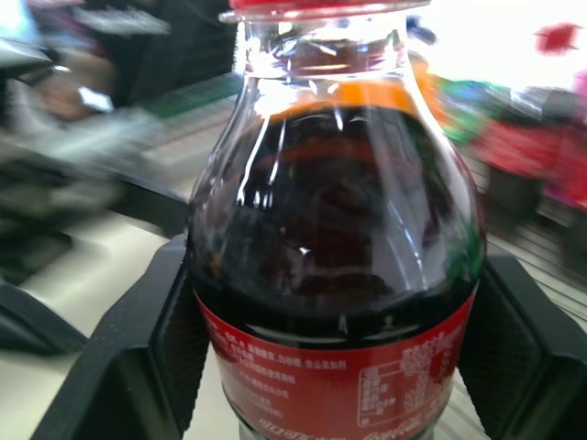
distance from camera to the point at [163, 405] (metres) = 0.061
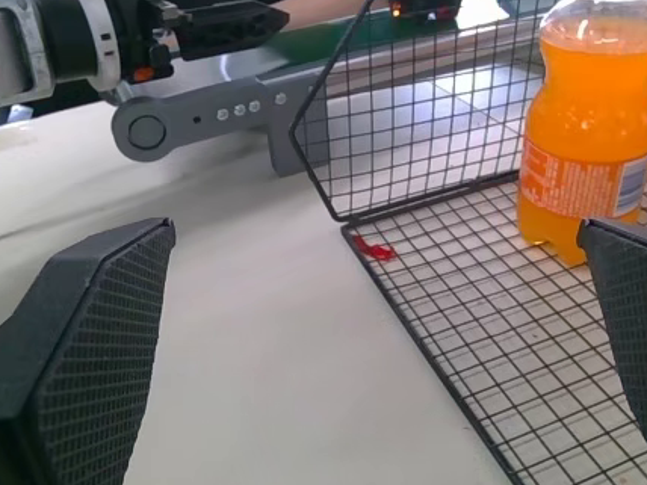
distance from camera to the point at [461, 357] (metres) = 0.280
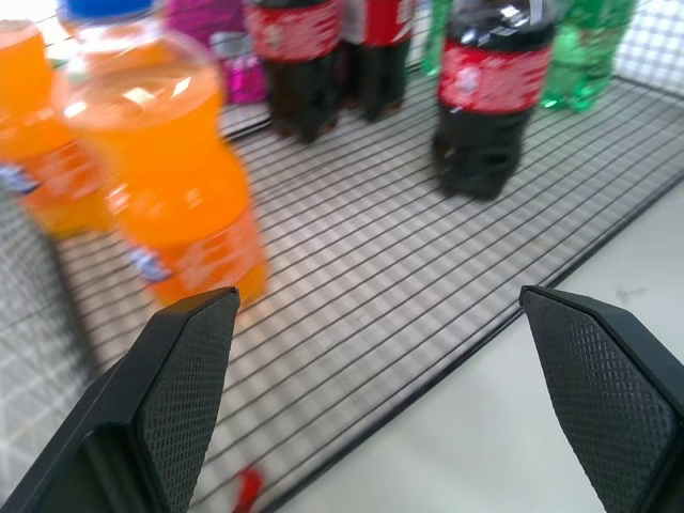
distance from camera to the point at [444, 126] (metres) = 0.265
